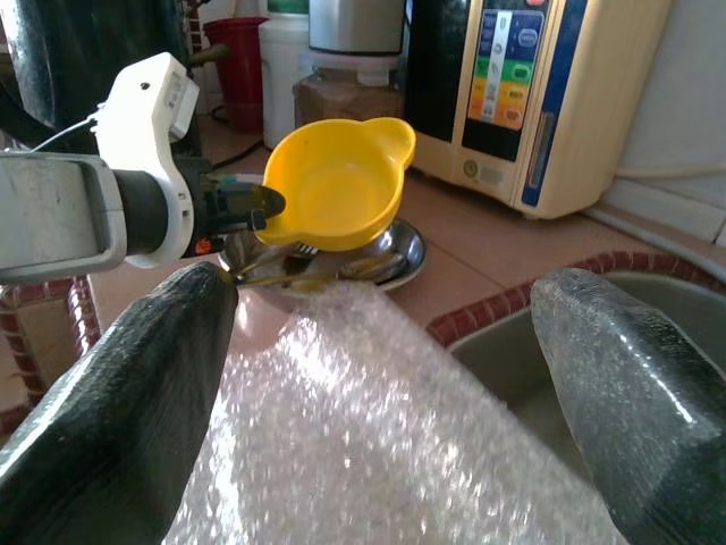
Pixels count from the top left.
The point at (x=142, y=359) has a depth from the camera of 6.3 centimeters.
In camera coordinates, the bowl at pixel (x=336, y=189) has a depth of 37.5 centimeters.
The estimated depth of the dish at pixel (x=403, y=256) from the camera is 37.7 centimeters.
A string stretched from the bowl at pixel (x=336, y=189) to the dish at pixel (x=403, y=256) would measure 7.8 centimeters.
The distance between the lens and the point at (x=59, y=325) is 36.4 centimeters.
Straight-line distance, the point at (x=222, y=286) to the point at (x=459, y=435): 14.3 centimeters.
The range from the camera to the point at (x=222, y=286) is 9.1 centimeters.
In this photo, of the point at (x=374, y=344) and the point at (x=72, y=49), the one closer to the camera is the point at (x=374, y=344).
